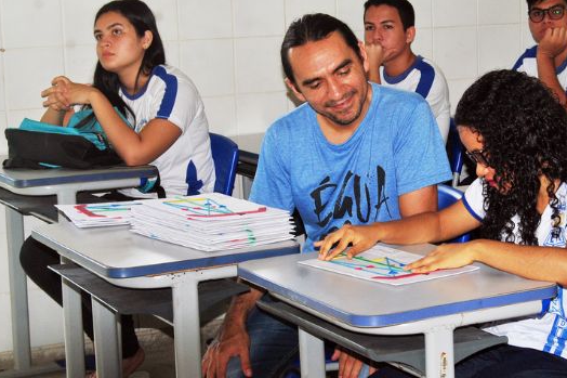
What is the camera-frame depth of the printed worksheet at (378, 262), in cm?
192.1
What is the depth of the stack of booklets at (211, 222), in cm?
219.3
